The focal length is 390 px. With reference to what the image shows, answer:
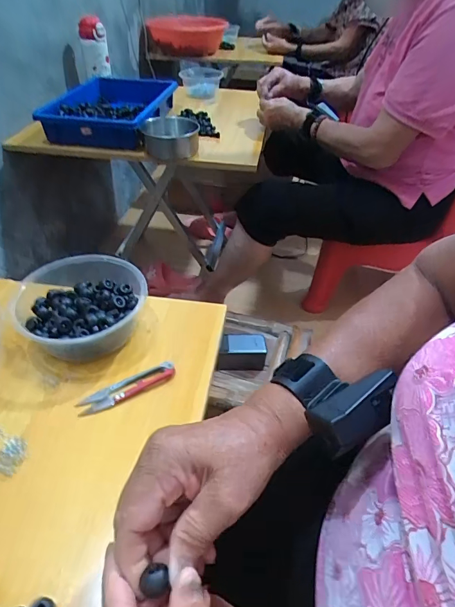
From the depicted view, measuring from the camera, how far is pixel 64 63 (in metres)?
1.014

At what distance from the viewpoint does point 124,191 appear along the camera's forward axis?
151.2 cm

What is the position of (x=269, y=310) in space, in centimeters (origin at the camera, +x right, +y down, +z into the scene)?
(13.3, 2.3, 124.0)

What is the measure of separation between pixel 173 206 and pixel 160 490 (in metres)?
1.407

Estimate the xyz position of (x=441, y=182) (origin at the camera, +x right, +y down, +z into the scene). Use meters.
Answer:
(0.495, -0.279, 0.908)

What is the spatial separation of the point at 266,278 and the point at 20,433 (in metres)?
1.040

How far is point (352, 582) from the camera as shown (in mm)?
237

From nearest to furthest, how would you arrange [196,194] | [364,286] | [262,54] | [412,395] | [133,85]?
[412,395], [133,85], [364,286], [196,194], [262,54]

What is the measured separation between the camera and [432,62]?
742 millimetres

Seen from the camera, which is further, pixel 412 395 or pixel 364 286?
pixel 364 286

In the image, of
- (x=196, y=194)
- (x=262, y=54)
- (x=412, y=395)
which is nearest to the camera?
(x=412, y=395)

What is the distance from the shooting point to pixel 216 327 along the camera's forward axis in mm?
490

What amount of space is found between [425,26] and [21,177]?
36.51 inches

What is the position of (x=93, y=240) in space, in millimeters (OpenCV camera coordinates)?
(-513, -240, 1504)

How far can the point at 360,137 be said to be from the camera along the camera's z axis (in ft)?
2.812

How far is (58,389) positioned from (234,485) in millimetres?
252

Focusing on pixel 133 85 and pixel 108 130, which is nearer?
pixel 108 130

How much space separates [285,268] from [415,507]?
48.45 inches

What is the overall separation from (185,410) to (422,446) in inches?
10.33

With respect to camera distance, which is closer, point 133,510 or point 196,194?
point 133,510

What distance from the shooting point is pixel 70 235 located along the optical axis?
140.9 centimetres

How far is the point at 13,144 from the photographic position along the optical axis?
861mm

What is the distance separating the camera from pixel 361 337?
0.308 metres
